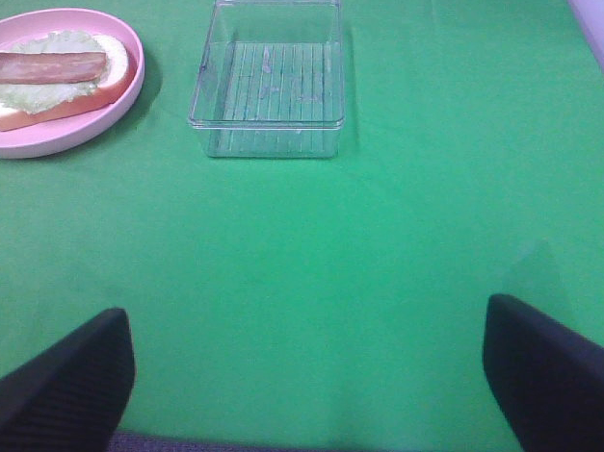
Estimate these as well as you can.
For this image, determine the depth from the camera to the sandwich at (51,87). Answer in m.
0.457 m

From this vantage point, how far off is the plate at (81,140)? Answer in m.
0.440 m

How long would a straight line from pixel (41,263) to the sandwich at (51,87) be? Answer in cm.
18.1 cm

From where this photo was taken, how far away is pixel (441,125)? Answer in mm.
461 mm

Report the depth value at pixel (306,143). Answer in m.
0.427 m

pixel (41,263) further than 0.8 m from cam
no

